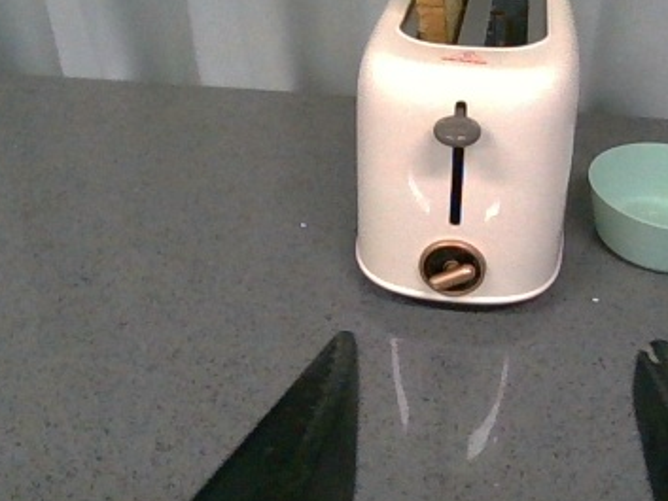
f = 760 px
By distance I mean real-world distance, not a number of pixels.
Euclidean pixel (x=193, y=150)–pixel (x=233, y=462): 24.6 inches
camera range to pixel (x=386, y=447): 15.6 inches
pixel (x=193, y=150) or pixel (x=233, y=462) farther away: Pixel (x=193, y=150)
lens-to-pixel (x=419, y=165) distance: 16.3 inches
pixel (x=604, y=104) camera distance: 28.1 inches
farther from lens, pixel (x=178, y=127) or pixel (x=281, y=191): Pixel (x=178, y=127)
